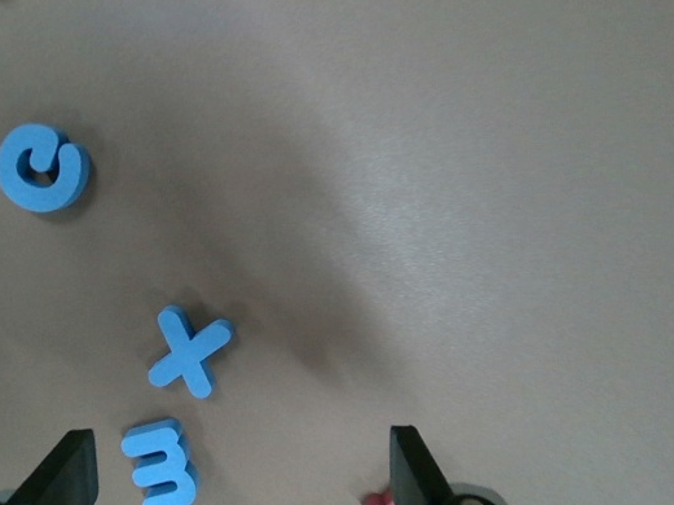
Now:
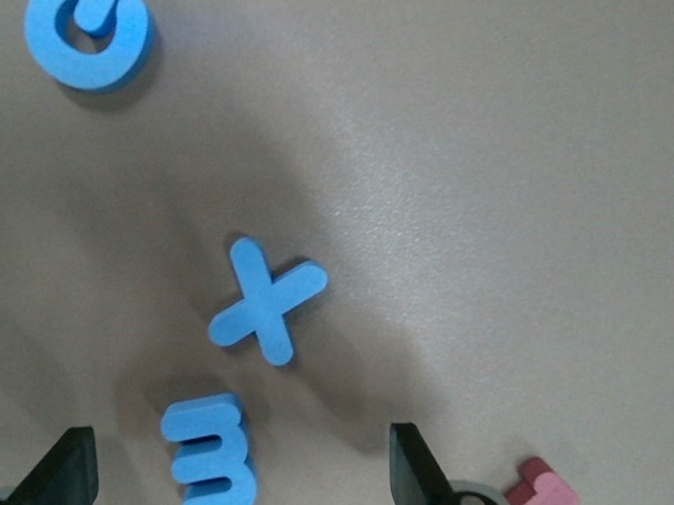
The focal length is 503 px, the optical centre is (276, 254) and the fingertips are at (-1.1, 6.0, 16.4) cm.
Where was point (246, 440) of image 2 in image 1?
[184, 453]
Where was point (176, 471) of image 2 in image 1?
[136, 479]
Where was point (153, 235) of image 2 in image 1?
[104, 308]
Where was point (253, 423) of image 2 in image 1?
[192, 439]
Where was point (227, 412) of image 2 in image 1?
[168, 434]
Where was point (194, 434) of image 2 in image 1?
[146, 451]
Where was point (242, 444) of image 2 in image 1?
[182, 456]
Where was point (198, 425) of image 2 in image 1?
[148, 444]
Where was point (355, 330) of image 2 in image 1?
[266, 365]
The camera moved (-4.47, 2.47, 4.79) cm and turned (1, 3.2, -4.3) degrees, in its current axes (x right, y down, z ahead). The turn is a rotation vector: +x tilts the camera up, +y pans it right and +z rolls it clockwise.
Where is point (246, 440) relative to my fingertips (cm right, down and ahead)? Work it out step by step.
Match in image 1: (184, 453)
Lens distortion: small
With the camera's turn undone = (184, 453) rotated by (-1, -3.2, 4.3) degrees = (139, 457)
Parallax in x = 139 − 246 = -107 px
Pixels from centre = 139 − 276 = -137 px
Depth = (focal length × move right − pixels from centre × move ahead) ÷ parallax = (503 × (-4.47) − (-137) × 4.79) ÷ (-107) = (-2248.41 − (-656.23)) ÷ (-107) = -1592.18 ÷ (-107) = 14.9 cm
Right of the camera = (x − centre x) × depth ÷ focal length = (246 − 276) × 14.9 ÷ 503 = -0.9 cm
Down from the camera = (y − centre y) × depth ÷ focal length = (440 − 254) × 14.9 ÷ 503 = 5.5 cm
Offset = (right, down, depth) − fingertips = (-0.9, 5.5, 14.9) − (-1.1, 6.0, 16.4) = (0.2, -0.5, -1.5) cm
Between the fingers? yes
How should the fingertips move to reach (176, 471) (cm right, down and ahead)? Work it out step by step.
Match in image 1: (136, 479)
Lens distortion: small
With the camera's turn undone = (136, 479) rotated by (-1, -3.2, 4.3) degrees = (87, 481)
Parallax in x = 87 − 176 = -89 px
Pixels from centre = 87 − 276 = -189 px
Depth = (focal length × move right − pixels from centre × move ahead) ÷ parallax = (503 × (-4.47) − (-189) × 4.79) ÷ (-89) = (-2248.41 − (-905.31)) ÷ (-89) = -1343.1 ÷ (-89) = 15.1 cm
Right of the camera = (x − centre x) × depth ÷ focal length = (176 − 276) × 15.1 ÷ 503 = -3.0 cm
Down from the camera = (y − centre y) × depth ÷ focal length = (471 − 254) × 15.1 ÷ 503 = 6.5 cm
Offset = (right, down, depth) − fingertips = (-3.0, 6.5, 15.1) − (-1.1, 6.0, 16.4) = (-1.9, 0.5, -1.3) cm
Between the fingers? yes
